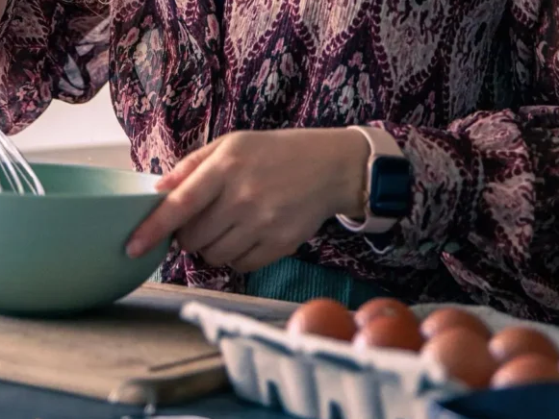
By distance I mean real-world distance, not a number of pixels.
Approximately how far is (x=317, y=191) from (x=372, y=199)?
0.14ft

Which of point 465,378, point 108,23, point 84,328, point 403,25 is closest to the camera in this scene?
point 465,378

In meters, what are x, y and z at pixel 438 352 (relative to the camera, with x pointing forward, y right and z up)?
(0.52, 0.07, -0.07)

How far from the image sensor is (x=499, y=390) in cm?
43

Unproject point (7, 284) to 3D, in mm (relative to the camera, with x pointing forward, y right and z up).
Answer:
(709, -176, -49)

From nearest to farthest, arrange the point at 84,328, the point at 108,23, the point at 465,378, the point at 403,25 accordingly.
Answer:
the point at 465,378, the point at 84,328, the point at 403,25, the point at 108,23

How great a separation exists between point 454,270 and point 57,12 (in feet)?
1.74

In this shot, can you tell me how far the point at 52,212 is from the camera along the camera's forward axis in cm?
69

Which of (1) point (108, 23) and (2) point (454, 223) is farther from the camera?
(1) point (108, 23)

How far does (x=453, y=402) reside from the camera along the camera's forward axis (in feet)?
1.42

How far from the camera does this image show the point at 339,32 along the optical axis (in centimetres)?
95

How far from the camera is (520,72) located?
976mm

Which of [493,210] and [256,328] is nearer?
[256,328]

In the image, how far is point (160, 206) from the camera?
2.37 feet

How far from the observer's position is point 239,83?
1008 millimetres

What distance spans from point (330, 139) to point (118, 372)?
226 millimetres

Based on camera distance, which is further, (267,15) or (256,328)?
(267,15)

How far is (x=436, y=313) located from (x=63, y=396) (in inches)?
8.0

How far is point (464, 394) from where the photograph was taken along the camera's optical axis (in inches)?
17.3

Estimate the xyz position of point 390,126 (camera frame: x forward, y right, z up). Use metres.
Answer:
(0.79, 0.08, 0.06)

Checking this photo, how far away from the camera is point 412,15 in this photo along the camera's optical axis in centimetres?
95

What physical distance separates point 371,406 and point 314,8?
20.0 inches

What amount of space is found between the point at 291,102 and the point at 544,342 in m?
0.51
